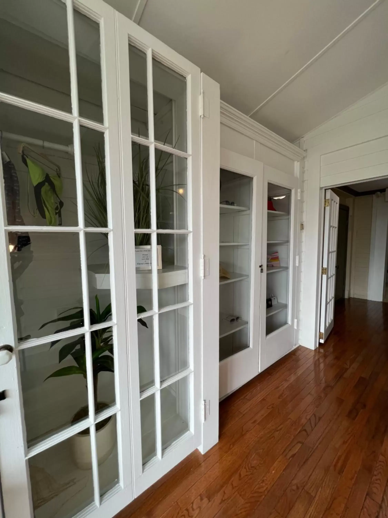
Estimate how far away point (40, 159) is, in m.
0.955
